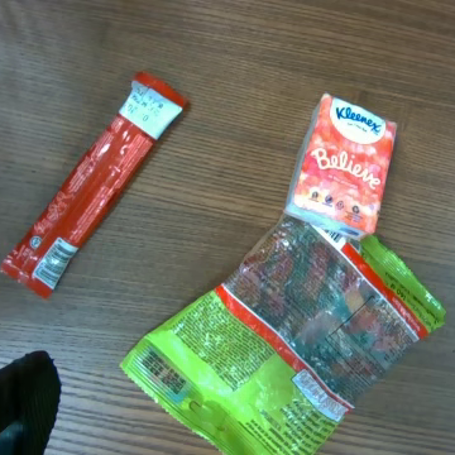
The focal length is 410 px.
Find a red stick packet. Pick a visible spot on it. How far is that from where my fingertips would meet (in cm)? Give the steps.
Where the fingertips would meet: at (261, 374), depth ≈ 9.5 cm
Red stick packet: at (34, 263), depth ≈ 25.1 cm
Forward = object depth − fingertip depth = 25.1 − 9.5 = 15.6 cm
Right of the fingertips ≈ -14.1 cm
Down from the fingertips ≈ -1.2 cm
Total distance = √(forward² + right² + down²) = √(15.6² + (-14.1)² + (-1.2)²) = 21.1 cm
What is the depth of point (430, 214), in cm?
28.6
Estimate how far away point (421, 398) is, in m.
0.301
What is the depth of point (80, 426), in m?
0.274
